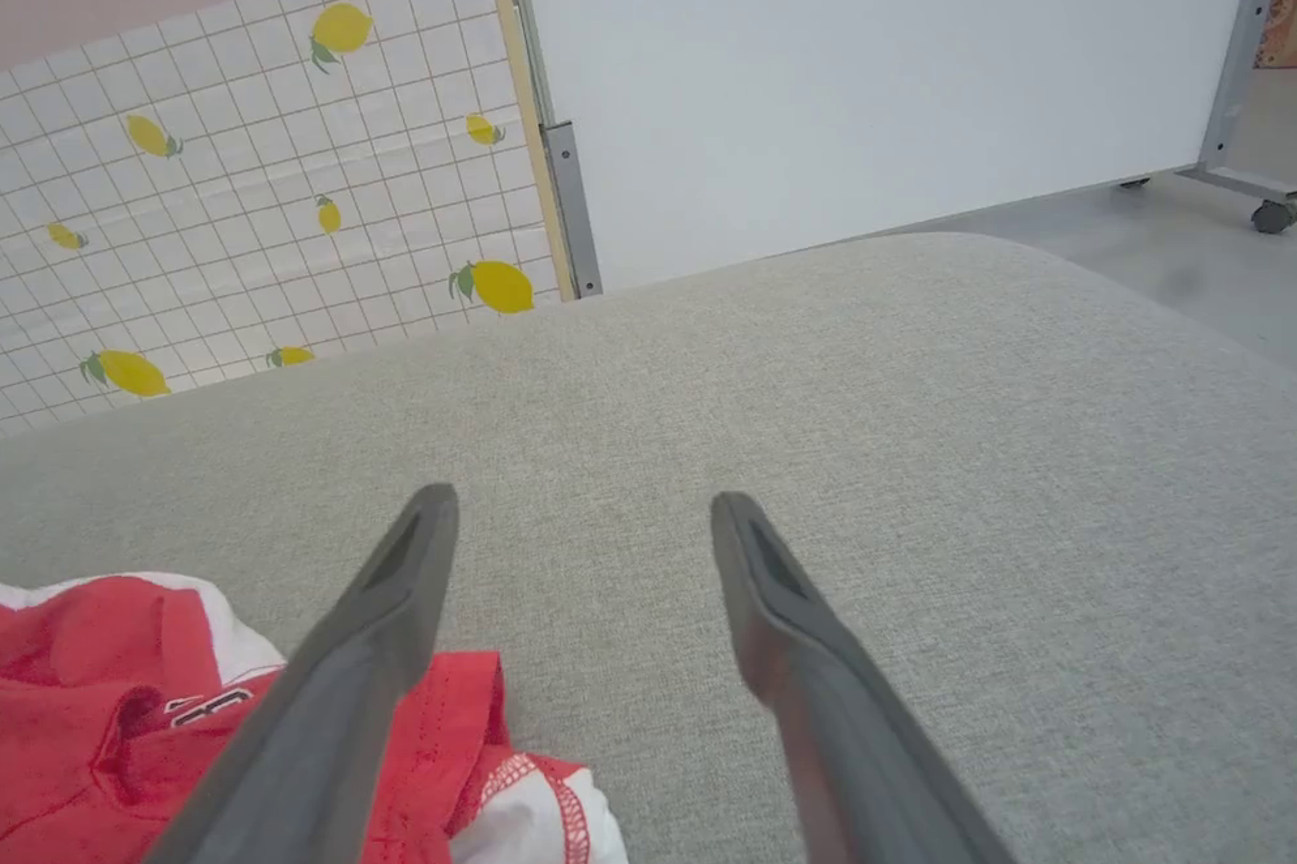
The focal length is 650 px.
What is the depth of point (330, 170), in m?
0.838
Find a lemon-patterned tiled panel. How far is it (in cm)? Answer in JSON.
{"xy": [118, 242], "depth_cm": 86.8}
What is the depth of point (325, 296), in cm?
93.4
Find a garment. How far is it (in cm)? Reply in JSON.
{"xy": [52, 736], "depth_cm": 17.5}
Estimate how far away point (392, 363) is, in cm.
42.5
